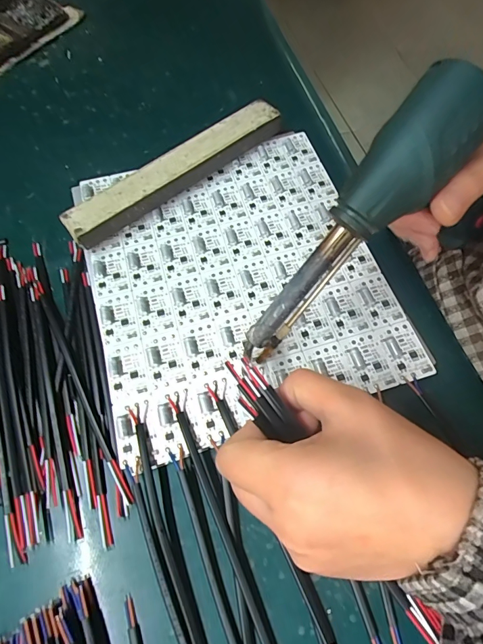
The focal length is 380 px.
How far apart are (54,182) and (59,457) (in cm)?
24.5

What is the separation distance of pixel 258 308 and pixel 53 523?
0.596ft

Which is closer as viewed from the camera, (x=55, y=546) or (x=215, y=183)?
(x=55, y=546)

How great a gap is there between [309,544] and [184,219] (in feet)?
0.794

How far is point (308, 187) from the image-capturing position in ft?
1.030

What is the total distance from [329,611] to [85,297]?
250 mm

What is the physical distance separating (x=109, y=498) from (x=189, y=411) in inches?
2.66

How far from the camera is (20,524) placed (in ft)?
0.698

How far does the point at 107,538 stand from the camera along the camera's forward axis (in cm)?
21.5

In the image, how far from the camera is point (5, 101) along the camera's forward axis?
1.278ft

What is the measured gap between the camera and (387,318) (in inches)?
10.26

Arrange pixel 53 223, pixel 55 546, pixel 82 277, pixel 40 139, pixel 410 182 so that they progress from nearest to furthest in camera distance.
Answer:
pixel 410 182
pixel 55 546
pixel 82 277
pixel 53 223
pixel 40 139

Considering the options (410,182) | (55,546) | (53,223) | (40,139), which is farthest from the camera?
(40,139)

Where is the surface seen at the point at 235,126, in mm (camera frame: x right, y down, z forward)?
(-5, -164, 316)

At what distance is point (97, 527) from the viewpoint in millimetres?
217

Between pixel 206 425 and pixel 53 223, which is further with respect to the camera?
pixel 53 223

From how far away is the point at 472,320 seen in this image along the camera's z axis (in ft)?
0.923

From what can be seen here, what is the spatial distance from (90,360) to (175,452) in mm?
88

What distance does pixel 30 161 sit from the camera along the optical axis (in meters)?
0.352

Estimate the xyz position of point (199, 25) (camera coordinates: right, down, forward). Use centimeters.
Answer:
(-5.0, -34.8, 44.1)

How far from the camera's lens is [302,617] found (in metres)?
0.196

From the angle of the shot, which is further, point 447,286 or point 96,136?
point 96,136

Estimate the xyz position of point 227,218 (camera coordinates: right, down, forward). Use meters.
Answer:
(-0.011, -0.084, 0.305)
